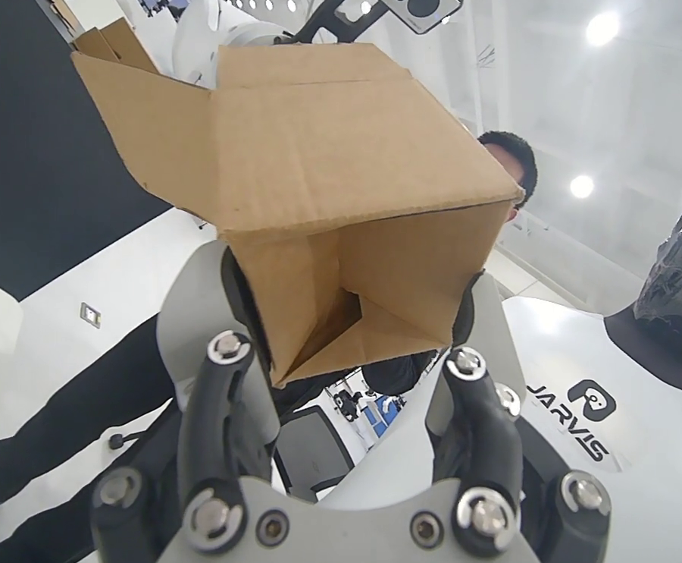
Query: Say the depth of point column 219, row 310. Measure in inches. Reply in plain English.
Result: I'd estimate 3.7 inches.
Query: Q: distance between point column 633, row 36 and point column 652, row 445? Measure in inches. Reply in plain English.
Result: The distance is about 150.4 inches.
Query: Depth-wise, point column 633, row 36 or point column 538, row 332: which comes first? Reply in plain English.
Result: Going with point column 538, row 332.
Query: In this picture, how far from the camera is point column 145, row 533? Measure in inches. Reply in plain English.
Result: Somewhere near 2.5 inches.
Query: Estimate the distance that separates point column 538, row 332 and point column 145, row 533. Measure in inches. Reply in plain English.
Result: Close to 14.6 inches.
